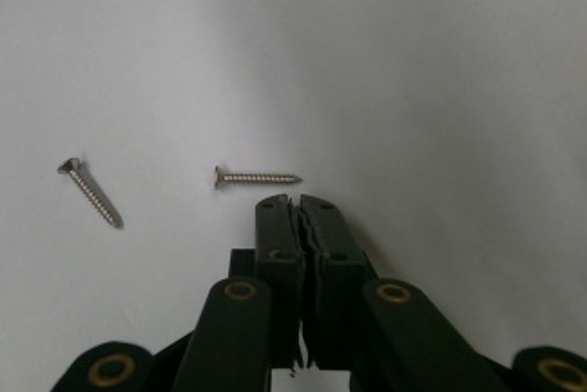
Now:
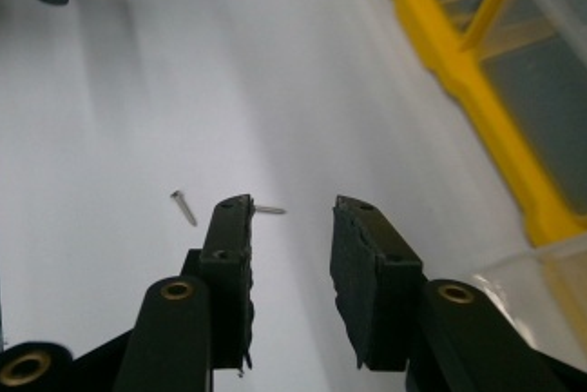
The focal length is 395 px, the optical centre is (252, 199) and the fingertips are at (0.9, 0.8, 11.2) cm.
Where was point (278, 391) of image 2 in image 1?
out of view
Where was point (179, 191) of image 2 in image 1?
[76, 159]
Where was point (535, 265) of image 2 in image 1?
out of view
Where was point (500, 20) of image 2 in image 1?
out of view
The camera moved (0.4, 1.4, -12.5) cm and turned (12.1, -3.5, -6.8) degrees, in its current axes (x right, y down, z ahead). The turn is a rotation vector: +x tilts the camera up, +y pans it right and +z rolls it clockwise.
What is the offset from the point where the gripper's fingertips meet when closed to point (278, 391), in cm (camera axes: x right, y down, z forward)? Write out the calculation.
Same point in image 1: out of view, so can't triangulate
Estimated depth ≈ 20.1 cm
Right of the camera = (x - centre x) * depth / focal length = (278 - 252) * 20.1 / 395 = 1.3 cm
Down from the camera = (y - centre y) * depth / focal length = (391 - 199) * 20.1 / 395 = 9.8 cm
From the fingertips = (right, down, depth) - fingertips = (1.3, 9.8, 20.1) - (0.9, 0.8, 11.2) = (0.4, 9.0, 8.9) cm
Is that point where the fingertips would close? no
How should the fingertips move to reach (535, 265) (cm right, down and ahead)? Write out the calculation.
Same point in image 1: out of view, so can't triangulate
Estimated depth ≈ 20.6 cm
Right of the camera ≈ 15.0 cm
Down from the camera ≈ 3.5 cm
From the fingertips = (right, down, depth) - fingertips = (15.0, 3.5, 20.6) - (0.9, 0.8, 11.2) = (14.1, 2.7, 9.4) cm
Is that point where the fingertips would close? no
